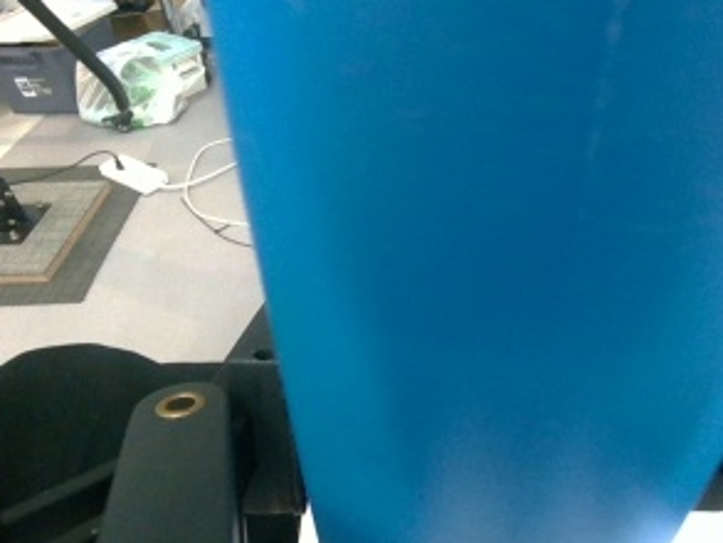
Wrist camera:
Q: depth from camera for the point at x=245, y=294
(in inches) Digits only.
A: 57.2
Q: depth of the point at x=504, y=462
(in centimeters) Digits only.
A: 6.0
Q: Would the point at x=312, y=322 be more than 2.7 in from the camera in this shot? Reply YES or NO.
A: NO
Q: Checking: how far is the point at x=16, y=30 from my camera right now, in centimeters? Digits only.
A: 248.3
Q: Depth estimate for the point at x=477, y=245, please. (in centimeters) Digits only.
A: 4.5
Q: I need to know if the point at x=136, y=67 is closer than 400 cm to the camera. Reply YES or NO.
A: YES
